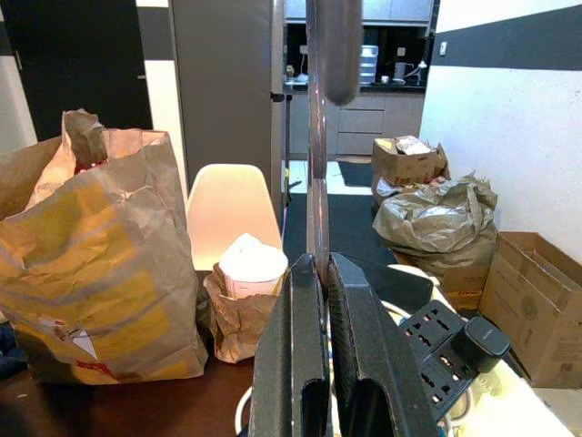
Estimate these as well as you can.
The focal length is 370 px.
> Depth of the surface at (x=230, y=416) from the viewer in m? Digits only.
0.412
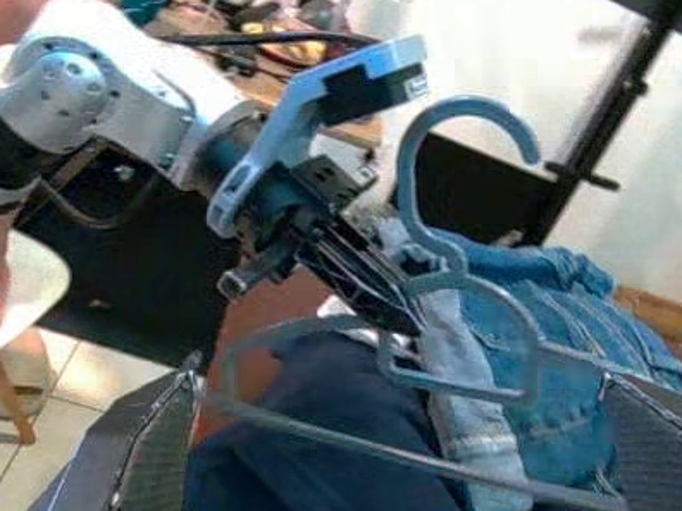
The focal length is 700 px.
> Depth of the surface at (x=393, y=300) from the viewer in m? Digits only.
0.358
